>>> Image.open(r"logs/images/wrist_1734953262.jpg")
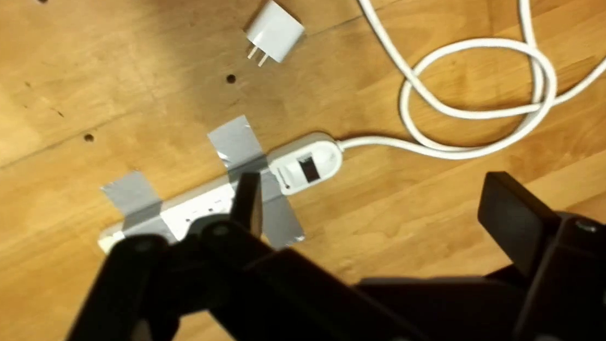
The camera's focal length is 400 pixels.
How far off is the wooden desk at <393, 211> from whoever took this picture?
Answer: 21.0 in
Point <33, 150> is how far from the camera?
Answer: 16.3 in
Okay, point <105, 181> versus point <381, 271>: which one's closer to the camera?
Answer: point <105, 181>
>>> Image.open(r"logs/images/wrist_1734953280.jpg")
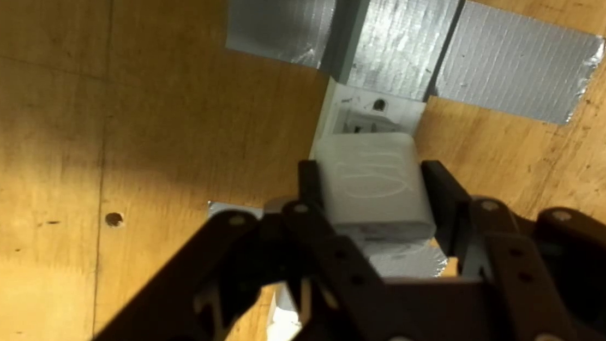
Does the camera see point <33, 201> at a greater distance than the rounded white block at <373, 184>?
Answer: yes
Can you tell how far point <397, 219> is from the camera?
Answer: 5.7 in
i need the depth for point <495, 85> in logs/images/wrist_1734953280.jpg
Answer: 8.2 in
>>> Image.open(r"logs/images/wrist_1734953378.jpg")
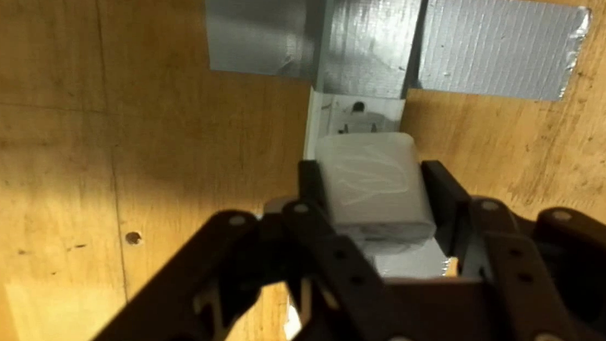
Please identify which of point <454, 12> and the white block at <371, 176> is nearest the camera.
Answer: the white block at <371, 176>
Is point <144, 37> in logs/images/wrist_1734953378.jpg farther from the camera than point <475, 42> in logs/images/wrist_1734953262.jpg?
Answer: no
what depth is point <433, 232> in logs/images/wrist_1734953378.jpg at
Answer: 5.7 in
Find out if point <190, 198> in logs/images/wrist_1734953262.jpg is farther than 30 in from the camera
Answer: no
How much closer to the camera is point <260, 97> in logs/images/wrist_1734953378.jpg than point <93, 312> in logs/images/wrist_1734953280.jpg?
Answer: 1.7 in
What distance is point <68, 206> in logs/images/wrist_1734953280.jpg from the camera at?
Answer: 8.9 in
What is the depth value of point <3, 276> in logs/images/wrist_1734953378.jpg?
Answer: 10.2 in
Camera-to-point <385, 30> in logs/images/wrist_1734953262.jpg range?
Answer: 16.5 in
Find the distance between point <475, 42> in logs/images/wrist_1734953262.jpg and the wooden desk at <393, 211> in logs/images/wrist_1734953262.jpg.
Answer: 9.0 in
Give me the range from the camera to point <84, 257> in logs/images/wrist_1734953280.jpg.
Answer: 9.4 in
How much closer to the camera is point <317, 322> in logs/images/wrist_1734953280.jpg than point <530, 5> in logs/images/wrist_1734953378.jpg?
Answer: 4.4 in
